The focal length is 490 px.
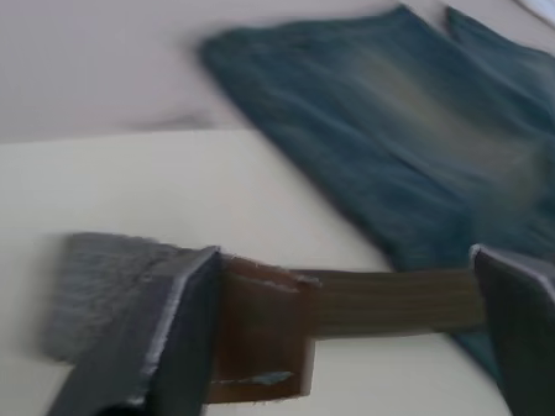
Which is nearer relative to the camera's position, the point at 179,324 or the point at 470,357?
the point at 179,324

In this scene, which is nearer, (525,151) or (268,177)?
(268,177)

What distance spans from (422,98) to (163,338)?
31.3 centimetres

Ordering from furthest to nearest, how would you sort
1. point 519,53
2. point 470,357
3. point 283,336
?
point 519,53, point 470,357, point 283,336

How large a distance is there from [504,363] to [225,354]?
0.171 ft

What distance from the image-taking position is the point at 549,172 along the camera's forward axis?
1.118 feet

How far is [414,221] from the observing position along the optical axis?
9.73 inches

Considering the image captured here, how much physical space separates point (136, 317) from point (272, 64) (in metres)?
0.240

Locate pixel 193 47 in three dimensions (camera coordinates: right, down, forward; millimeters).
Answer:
(-46, -88, 275)

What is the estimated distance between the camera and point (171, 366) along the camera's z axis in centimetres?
6.4

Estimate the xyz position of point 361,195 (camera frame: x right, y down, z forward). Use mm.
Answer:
(42, -6, 244)

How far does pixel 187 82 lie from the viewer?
0.830 ft

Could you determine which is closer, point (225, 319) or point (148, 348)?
point (148, 348)

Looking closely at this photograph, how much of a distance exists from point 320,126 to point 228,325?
0.185 m

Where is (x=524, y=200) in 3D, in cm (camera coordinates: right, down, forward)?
(15.8, -0.5, 30.3)

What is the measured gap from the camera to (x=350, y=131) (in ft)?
0.902

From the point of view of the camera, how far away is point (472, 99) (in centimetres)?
36.8

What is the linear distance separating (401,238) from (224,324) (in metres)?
0.157

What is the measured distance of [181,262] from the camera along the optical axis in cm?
8.7

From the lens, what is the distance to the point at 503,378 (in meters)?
0.082

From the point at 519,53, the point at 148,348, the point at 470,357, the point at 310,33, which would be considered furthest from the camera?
the point at 519,53

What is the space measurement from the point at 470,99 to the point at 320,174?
18.8 cm

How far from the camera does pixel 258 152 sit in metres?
0.242
